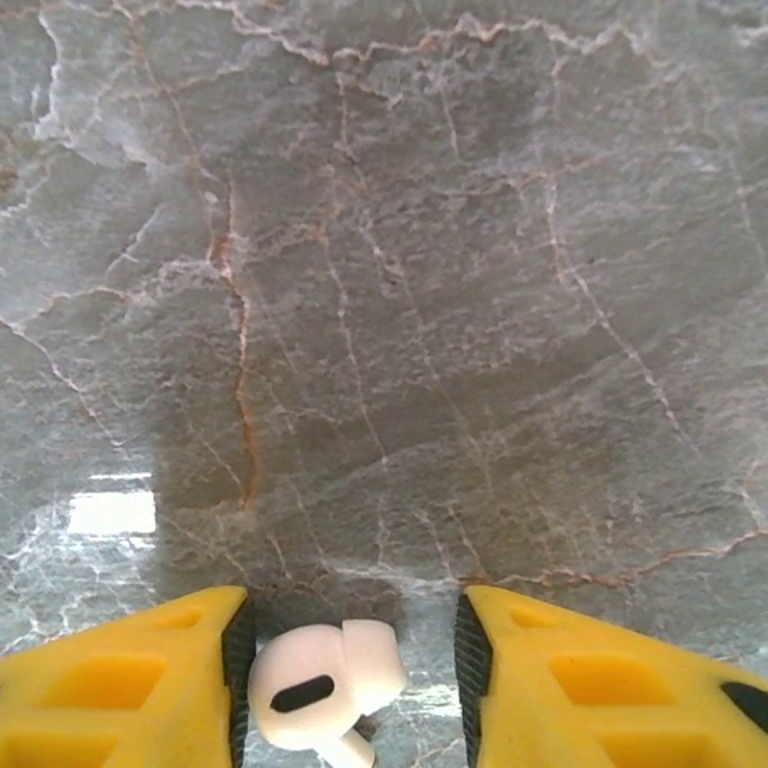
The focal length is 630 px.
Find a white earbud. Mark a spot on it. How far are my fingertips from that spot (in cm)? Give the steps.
Where the fingertips would meet: at (356, 614), depth ≈ 9.3 cm
White earbud: at (324, 687), depth ≈ 8.3 cm
Ahead = object depth - fingertip depth = 8.3 - 9.3 = -1.0 cm
Right of the fingertips ≈ -0.4 cm
Down from the fingertips ≈ 0.6 cm
Total distance = sqrt(ahead^2 + right^2 + down^2) = sqrt((-1.0)^2 + (-0.4)^2 + 0.6^2) = 1.2 cm
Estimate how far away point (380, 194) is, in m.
0.07
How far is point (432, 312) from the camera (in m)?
0.08
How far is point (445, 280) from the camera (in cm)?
7.5
